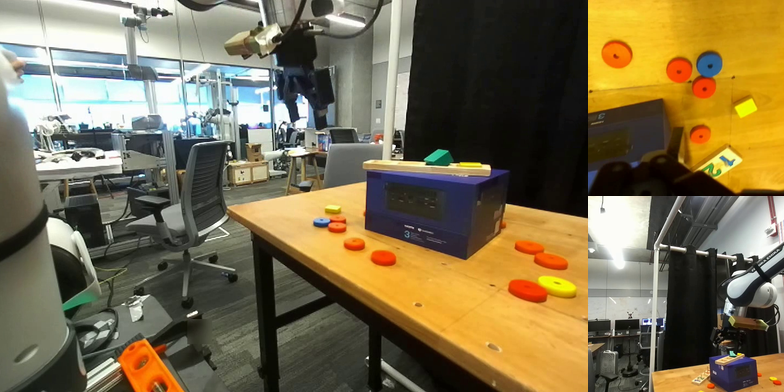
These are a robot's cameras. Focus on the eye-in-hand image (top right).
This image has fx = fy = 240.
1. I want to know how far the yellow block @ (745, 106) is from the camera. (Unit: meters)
0.397 m.
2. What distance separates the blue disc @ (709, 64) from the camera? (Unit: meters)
0.355 m.
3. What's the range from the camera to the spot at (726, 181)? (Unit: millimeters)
518 mm.
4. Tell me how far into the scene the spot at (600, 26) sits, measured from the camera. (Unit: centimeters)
31.5 cm.
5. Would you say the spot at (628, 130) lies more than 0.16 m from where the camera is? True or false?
True.
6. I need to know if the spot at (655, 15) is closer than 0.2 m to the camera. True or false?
False.
